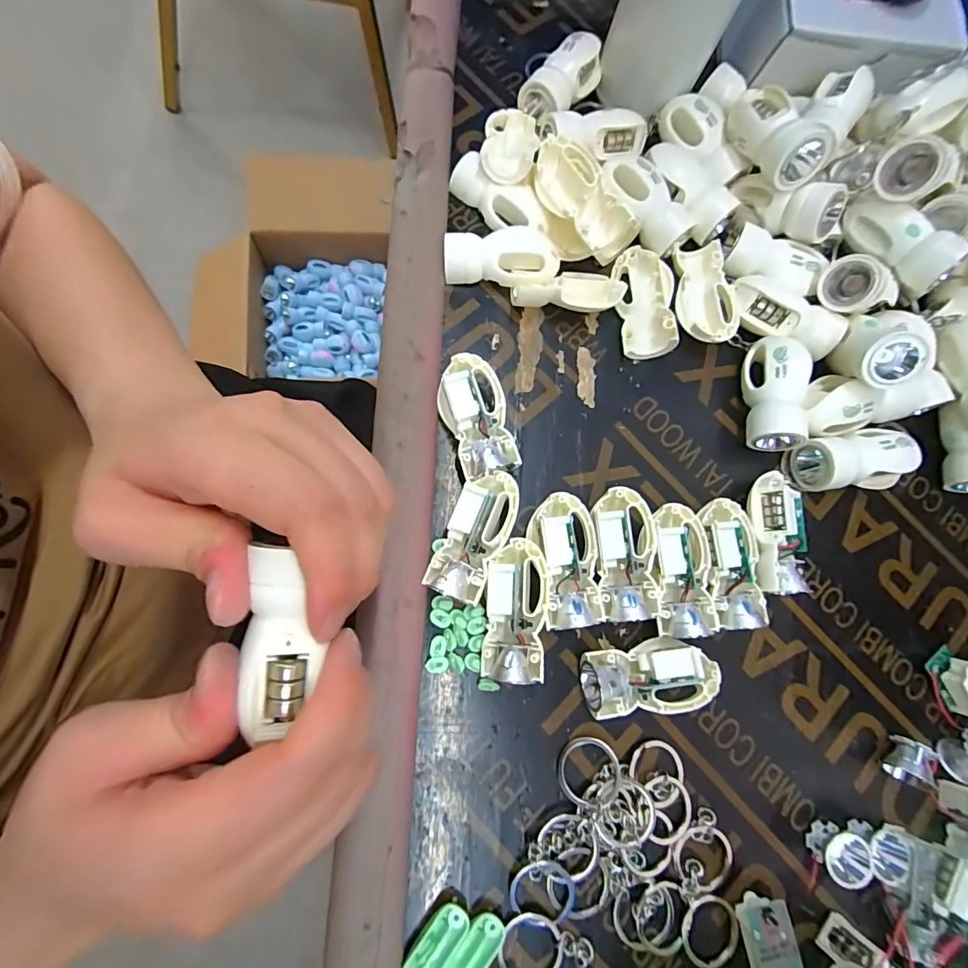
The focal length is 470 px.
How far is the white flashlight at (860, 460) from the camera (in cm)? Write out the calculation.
Edges: (782, 462), (923, 457)
Actual span ≈ 8.0 cm
Apparent span = √((923 − 782)² + (462 − 457)²) = 141 px
Depth = focal length × actual span ÷ apparent span = 470 × 8.0 ÷ 141 = 26.7 cm
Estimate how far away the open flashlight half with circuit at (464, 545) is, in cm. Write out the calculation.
Edges: (504, 471), (448, 597)
Actual span ≈ 6.9 cm
Apparent span = √((504 − 448)² + (597 − 471)²) = 138 px
Depth = focal length × actual span ÷ apparent span = 470 × 6.9 ÷ 138 = 23.5 cm
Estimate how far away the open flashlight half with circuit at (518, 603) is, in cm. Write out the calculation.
Edges: (519, 537), (511, 685)
Actual span ≈ 7.2 cm
Apparent span = √((519 − 511)² + (685 − 537)²) = 148 px
Depth = focal length × actual span ÷ apparent span = 470 × 7.2 ÷ 148 = 22.9 cm
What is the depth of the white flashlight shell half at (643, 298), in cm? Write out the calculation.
Edges: (637, 245), (652, 359)
Actual span ≈ 6.8 cm
Apparent span = √((652 − 637)² + (359 − 245)²) = 115 px
Depth = focal length × actual span ÷ apparent span = 470 × 6.8 ÷ 115 = 27.8 cm
